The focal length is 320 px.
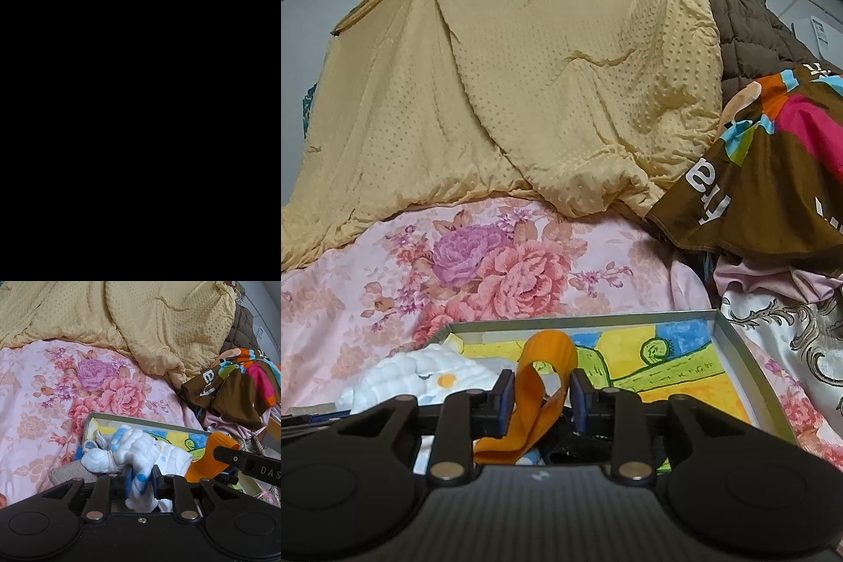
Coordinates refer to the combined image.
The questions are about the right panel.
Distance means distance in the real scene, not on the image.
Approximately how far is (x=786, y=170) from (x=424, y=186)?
0.58 metres

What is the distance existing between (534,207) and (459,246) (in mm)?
149

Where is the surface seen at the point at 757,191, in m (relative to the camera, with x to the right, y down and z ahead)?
(0.256, -0.120, 0.352)

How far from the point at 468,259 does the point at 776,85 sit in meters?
0.62

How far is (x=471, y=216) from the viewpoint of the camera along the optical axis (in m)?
0.55

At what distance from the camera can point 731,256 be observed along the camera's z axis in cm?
39.2

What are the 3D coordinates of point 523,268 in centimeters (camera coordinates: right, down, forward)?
(-5.7, -2.0, 47.9)

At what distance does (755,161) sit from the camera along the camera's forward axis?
0.36m

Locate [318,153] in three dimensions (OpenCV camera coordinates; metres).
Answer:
(-0.709, -0.394, 0.689)

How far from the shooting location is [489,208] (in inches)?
21.79

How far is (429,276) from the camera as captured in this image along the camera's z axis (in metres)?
0.45

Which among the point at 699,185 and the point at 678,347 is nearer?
the point at 678,347

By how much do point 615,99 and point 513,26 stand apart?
37.9 cm

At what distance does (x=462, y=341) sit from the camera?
392 mm

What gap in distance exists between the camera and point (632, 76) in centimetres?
63.4

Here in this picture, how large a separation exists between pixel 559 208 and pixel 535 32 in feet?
1.95

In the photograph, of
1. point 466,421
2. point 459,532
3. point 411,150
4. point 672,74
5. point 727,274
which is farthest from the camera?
point 411,150

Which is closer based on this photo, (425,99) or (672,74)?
(672,74)

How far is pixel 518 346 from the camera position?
0.38 meters

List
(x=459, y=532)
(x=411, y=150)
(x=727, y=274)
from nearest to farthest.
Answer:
(x=459, y=532) → (x=727, y=274) → (x=411, y=150)

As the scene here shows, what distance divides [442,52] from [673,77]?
1.978 ft

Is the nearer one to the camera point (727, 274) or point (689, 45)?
point (727, 274)

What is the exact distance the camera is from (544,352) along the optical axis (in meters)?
0.14
